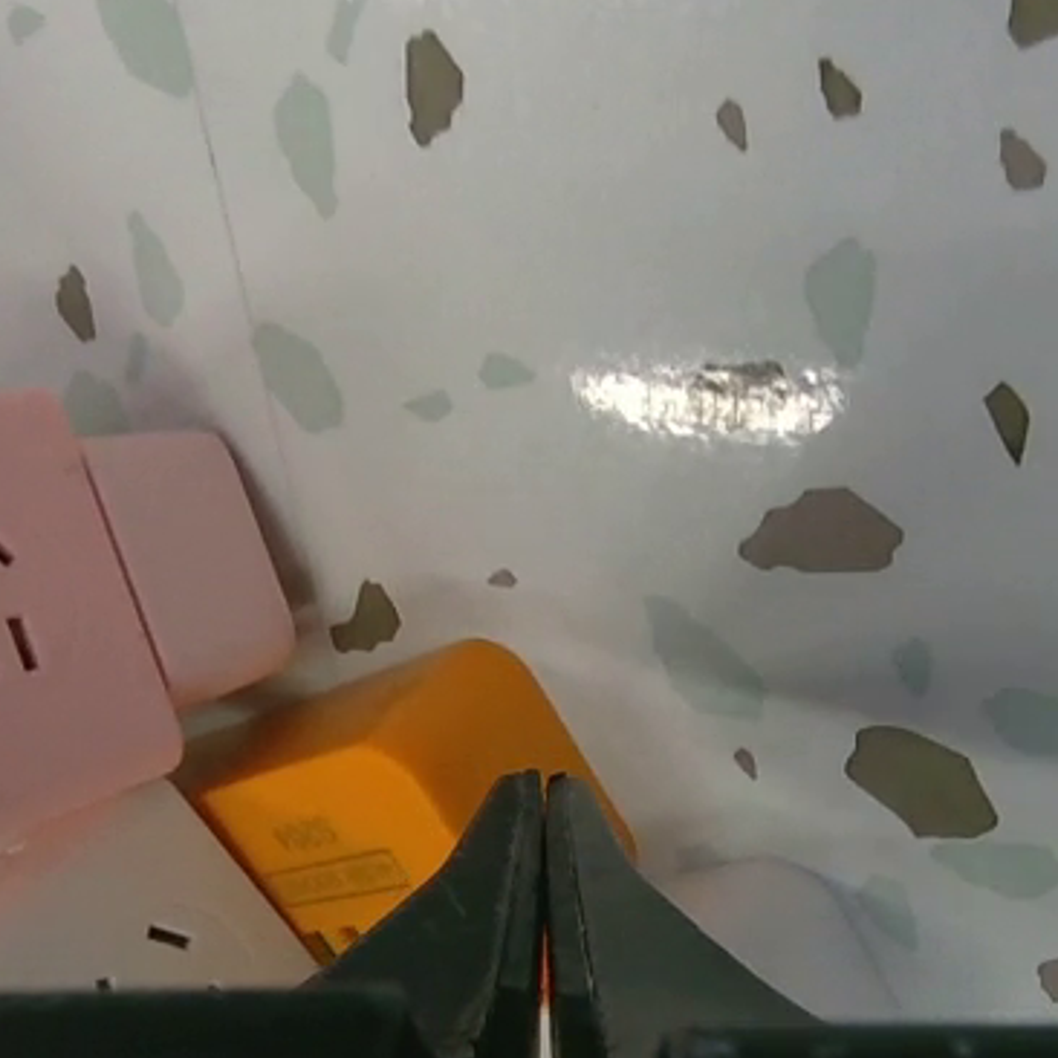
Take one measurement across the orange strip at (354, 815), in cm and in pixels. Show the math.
True span ≈ 6.0 cm
Endpoints: (237, 859), (570, 737)
Apparent span = √((570 - 237)² + (859 - 737)²) = 355 px
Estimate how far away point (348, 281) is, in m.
0.158
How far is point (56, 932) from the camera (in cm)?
16.3
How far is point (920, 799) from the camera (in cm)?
15.7
